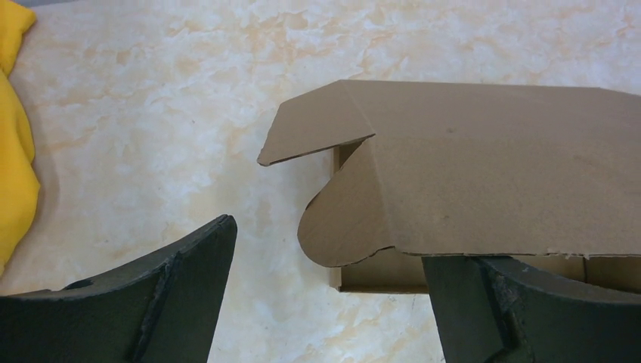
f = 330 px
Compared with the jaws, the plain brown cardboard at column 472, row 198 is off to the right.
